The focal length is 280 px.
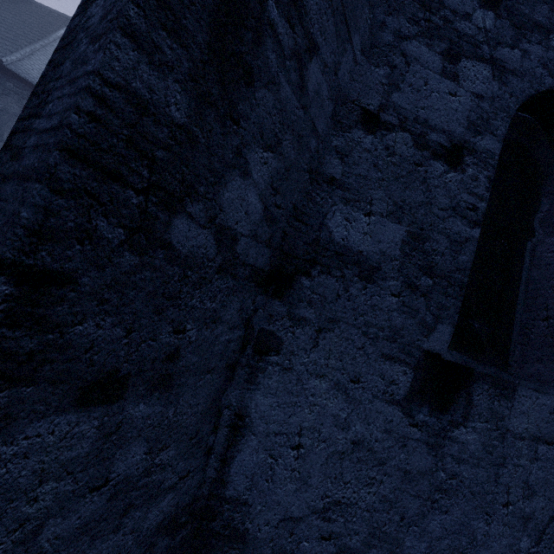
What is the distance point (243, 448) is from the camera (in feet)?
6.19

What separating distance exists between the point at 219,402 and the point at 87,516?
77cm

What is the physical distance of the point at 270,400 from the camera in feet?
6.35

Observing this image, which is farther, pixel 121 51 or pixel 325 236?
pixel 325 236

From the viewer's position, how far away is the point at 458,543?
210 cm

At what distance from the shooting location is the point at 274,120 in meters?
1.59

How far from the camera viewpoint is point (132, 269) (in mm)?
1064

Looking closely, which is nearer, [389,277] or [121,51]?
[121,51]

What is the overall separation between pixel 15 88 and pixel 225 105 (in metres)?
13.5

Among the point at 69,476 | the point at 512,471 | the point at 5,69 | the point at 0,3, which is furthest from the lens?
the point at 0,3

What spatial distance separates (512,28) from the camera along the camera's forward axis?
2486 mm

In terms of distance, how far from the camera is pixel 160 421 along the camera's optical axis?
138cm

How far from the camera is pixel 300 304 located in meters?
2.01

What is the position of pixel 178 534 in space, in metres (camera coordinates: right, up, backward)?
(-0.60, -1.56, -1.68)

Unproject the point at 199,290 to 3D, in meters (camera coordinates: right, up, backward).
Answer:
(-0.39, -0.07, -1.39)

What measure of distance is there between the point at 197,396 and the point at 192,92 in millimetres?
1497

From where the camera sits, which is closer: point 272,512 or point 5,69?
point 272,512

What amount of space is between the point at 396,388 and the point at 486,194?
5.83 ft

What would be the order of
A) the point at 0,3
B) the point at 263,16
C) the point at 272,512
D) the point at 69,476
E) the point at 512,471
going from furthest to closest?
the point at 0,3 → the point at 512,471 → the point at 272,512 → the point at 263,16 → the point at 69,476

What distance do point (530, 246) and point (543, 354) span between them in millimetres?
1058

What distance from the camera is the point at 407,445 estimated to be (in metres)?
2.08

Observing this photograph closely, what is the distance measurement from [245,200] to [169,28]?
2.46 ft

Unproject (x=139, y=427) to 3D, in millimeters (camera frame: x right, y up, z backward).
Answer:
(-632, -692, -1276)
